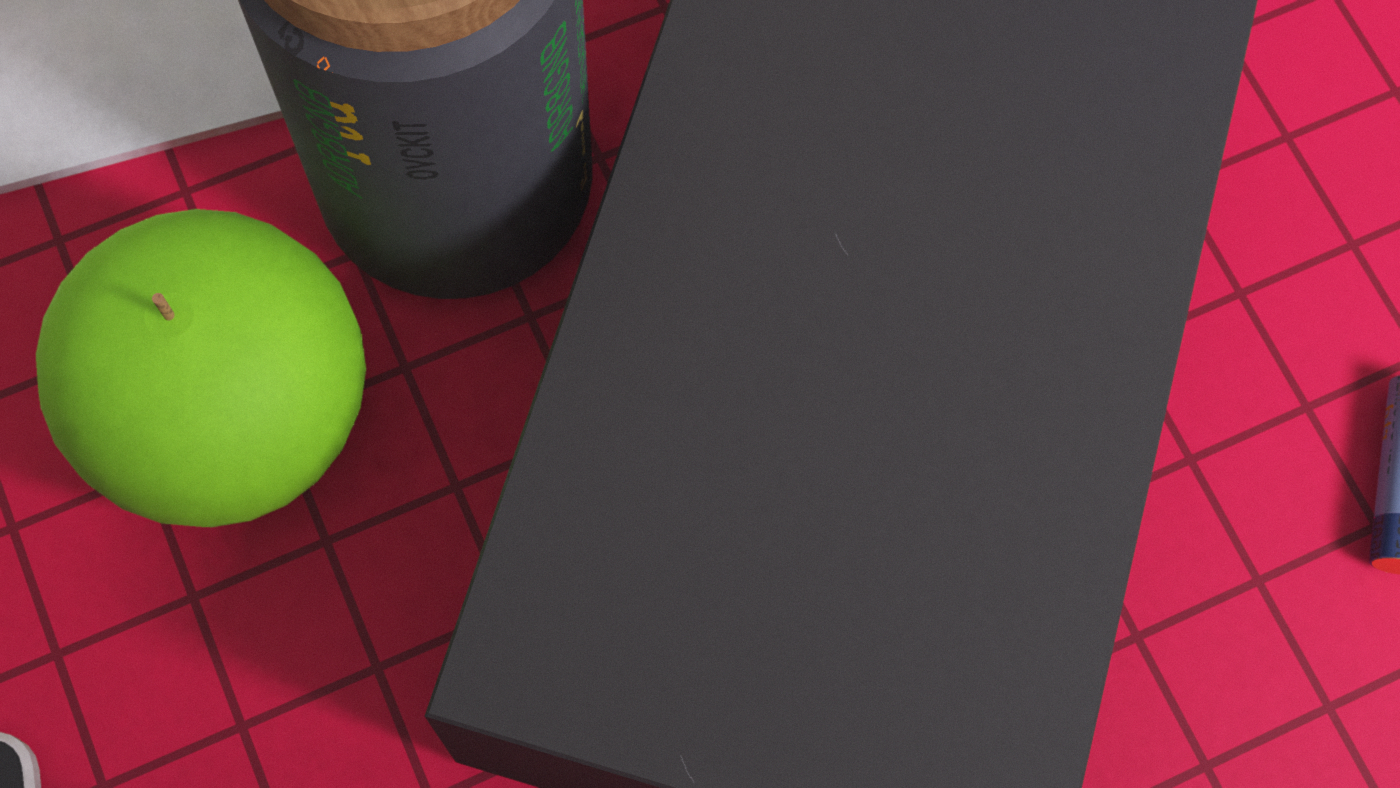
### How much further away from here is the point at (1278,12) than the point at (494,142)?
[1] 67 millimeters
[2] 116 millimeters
2

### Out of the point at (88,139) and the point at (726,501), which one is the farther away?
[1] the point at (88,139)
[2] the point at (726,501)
1

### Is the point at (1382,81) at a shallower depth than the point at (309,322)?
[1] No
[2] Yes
1

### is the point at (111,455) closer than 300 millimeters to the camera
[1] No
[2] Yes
1

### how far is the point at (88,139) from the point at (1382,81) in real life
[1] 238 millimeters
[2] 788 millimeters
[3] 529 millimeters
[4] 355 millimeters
4

